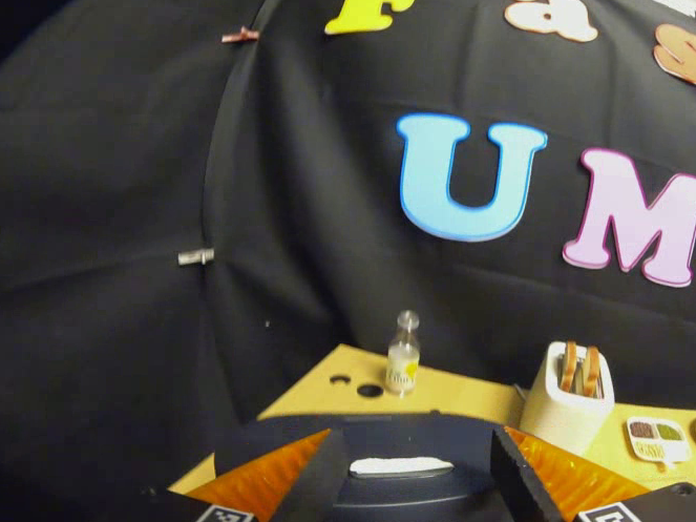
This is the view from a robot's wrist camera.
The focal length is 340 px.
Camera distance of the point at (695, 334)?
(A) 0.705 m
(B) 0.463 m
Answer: B
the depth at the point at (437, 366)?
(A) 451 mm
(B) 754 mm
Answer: B
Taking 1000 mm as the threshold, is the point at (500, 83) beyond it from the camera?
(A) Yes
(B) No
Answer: B
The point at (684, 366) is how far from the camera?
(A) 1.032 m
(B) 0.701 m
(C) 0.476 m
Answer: C
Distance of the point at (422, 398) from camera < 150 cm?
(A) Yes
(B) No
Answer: A
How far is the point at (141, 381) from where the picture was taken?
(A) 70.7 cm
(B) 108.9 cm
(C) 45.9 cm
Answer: A
